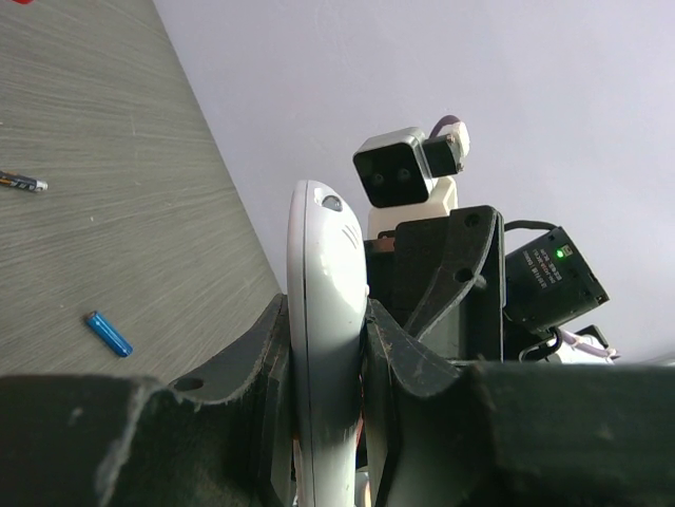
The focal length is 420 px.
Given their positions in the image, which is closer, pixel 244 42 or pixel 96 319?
pixel 96 319

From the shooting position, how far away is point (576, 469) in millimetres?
29

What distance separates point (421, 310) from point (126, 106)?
0.447m

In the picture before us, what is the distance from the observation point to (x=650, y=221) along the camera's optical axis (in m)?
0.696

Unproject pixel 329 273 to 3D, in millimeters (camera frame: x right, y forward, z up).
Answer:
(-2, 95, -4)

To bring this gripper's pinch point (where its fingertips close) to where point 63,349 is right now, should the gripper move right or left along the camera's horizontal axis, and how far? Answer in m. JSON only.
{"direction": "left", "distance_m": 0.183}

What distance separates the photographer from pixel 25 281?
26.9 cm

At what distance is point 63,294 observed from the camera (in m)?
0.294

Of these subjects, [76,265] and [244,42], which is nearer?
[76,265]

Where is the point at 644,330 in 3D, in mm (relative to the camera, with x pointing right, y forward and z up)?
(552, 737, -134)

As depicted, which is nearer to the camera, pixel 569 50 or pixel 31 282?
pixel 31 282

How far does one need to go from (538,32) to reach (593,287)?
0.575 meters

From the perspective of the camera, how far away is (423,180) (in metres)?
0.247

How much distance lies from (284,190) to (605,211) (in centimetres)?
55.4

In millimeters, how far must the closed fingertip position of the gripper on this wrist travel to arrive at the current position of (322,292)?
54

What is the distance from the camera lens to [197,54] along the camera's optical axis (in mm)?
699

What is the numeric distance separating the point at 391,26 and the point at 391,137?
0.514m

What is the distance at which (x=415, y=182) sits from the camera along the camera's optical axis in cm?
25.0

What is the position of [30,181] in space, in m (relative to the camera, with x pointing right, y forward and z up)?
(-0.220, 0.291, 0.053)

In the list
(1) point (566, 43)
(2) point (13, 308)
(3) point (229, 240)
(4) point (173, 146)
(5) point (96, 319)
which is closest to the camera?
(2) point (13, 308)

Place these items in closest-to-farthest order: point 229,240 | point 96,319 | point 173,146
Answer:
point 96,319 → point 173,146 → point 229,240

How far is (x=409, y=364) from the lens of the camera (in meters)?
0.086

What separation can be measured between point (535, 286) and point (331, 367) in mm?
200

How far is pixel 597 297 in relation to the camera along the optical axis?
248mm

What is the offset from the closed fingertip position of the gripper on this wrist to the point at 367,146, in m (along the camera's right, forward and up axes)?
(0.021, 0.107, 0.086)

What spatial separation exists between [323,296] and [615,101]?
0.767m

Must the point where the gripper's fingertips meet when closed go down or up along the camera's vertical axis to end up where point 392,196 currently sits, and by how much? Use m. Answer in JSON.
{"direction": "up", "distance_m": 0.055}
